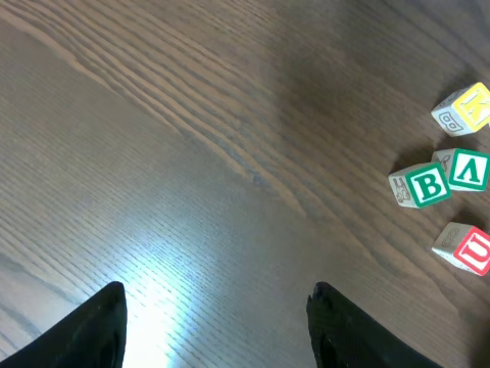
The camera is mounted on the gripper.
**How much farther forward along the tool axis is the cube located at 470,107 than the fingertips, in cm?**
19.6 centimeters.

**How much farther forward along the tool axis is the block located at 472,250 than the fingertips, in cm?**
14.4 centimeters.

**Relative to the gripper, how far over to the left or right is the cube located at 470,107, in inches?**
8.1 inches right.

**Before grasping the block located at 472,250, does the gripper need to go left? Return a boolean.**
False

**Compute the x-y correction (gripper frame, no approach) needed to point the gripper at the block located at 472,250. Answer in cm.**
20.8 centimeters right, 9.3 centimeters down.

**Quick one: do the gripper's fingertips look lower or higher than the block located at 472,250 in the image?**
Lower.

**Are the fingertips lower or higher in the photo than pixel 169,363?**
Higher.

